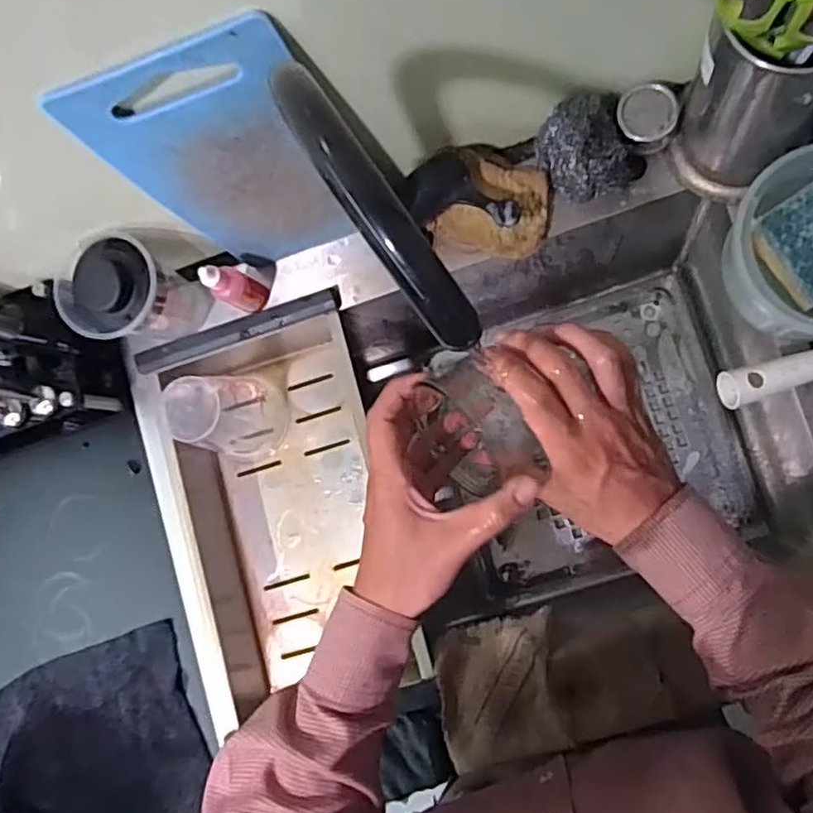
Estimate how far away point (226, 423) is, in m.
0.57
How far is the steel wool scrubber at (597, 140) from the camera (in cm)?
53.7
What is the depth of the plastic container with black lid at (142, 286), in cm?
56.8
